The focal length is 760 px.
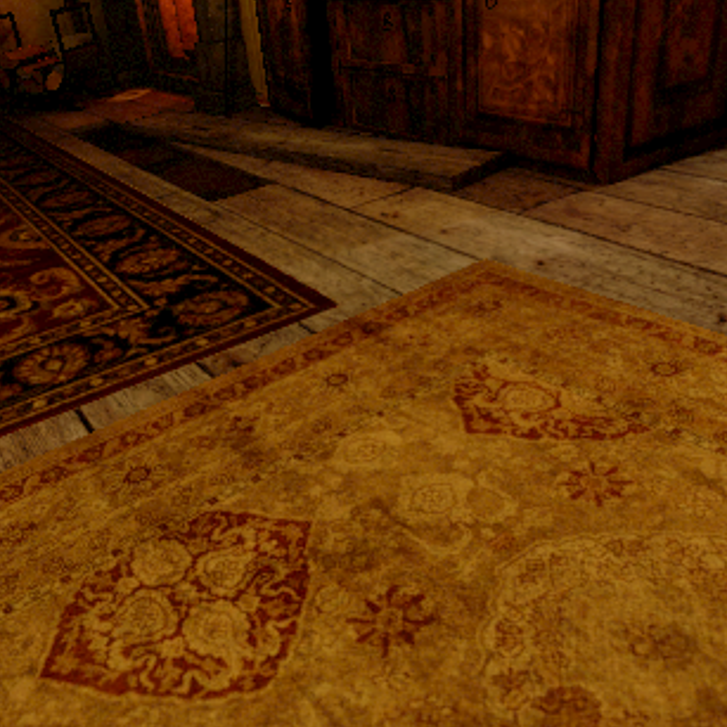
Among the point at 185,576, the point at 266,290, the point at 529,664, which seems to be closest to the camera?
the point at 529,664

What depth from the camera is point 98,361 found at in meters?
1.45

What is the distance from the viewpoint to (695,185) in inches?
79.5

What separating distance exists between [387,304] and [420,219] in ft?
1.74

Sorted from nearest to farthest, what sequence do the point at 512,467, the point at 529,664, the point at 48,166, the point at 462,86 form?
1. the point at 529,664
2. the point at 512,467
3. the point at 462,86
4. the point at 48,166

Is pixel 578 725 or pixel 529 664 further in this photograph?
pixel 529 664

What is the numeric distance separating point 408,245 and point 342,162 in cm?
69

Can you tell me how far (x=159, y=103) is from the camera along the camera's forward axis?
3.88 m

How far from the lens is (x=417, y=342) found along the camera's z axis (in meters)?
1.40

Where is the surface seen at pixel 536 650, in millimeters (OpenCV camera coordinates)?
(176, 299, 811)

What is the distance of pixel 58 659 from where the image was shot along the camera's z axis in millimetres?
829

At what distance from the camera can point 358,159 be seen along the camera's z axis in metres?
2.39

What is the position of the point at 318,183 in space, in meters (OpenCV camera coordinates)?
(-0.15, -0.56, 2.37)

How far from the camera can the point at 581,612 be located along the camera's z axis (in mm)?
851

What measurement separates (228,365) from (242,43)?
2.51 metres

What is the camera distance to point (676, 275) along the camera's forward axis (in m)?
1.58

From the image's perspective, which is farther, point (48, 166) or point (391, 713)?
point (48, 166)

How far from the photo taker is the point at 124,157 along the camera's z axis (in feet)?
9.93

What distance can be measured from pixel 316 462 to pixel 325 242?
0.93m

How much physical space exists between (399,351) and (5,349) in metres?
0.83

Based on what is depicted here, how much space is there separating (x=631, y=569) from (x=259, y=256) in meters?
1.24

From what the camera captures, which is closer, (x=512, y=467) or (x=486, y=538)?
(x=486, y=538)

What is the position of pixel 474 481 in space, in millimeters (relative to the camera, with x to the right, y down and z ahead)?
(146, 161, 1051)
